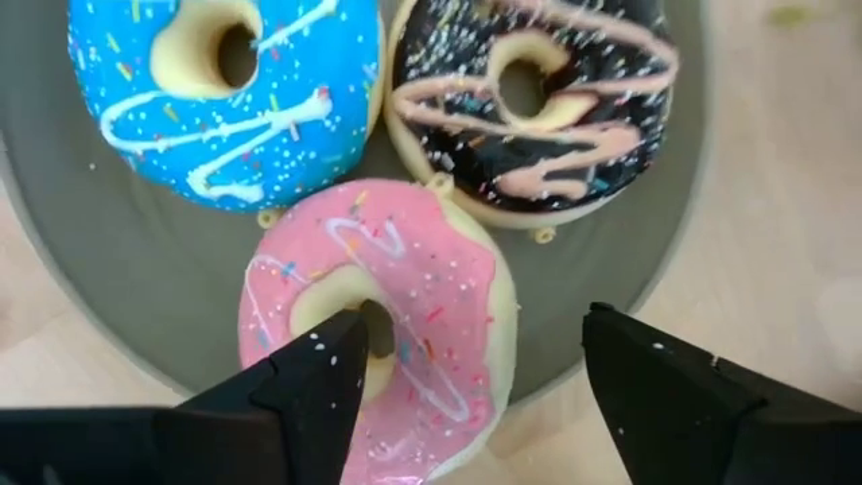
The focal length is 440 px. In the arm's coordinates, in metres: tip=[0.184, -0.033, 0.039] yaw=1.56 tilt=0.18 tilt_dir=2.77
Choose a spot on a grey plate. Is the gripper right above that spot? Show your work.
Grey plate: pixel (108, 297)
Where the gripper would land: (474, 318)
Gap right in the image ~ -0.110 m
Gap up in the image ~ -0.003 m
Image right, in the arm's axes = (cos(yaw), sin(yaw)) = (cos(1.56), sin(1.56)) = (0.011, 1.000)
Image up, in the arm's axes = (-sin(yaw), cos(yaw)) = (-1.000, 0.011)
Move = gap right * image right + gap up * image up = -0.110 * (0.011, 1.000) + (-0.003) * (-1.000, 0.011) = (0.002, -0.110) m
Goal = tip + move = (0.184, -0.033) + (0.002, -0.110) = (0.186, -0.143) m
Length of the move = sqrt(0.002**2 + (-0.110)**2) = 0.110 m
Lined up (within 0.02 m)? 0.110 >= 0.02, so no
